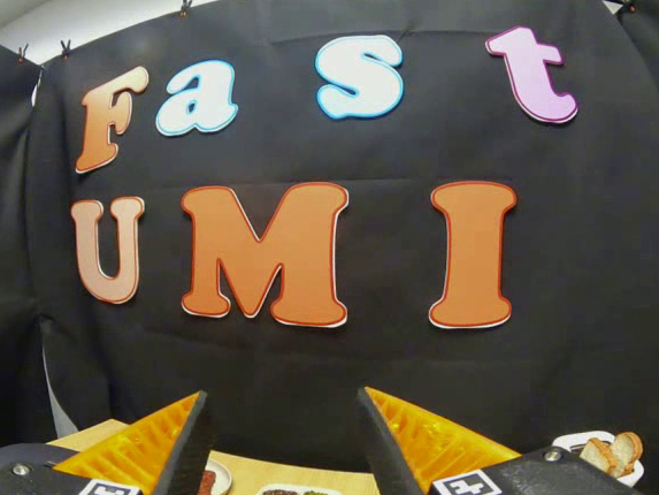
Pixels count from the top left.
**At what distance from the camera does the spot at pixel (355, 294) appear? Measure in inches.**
26.1 inches

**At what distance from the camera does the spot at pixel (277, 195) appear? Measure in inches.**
27.5 inches

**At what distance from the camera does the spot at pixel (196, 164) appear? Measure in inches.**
29.1 inches

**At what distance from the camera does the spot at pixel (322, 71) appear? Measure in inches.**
27.2 inches

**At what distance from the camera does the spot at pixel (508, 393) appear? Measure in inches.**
23.1 inches

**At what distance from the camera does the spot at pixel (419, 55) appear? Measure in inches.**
25.8 inches

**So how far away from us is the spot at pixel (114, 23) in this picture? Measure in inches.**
31.2 inches

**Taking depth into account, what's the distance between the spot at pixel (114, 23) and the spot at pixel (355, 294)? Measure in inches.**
44.4 inches

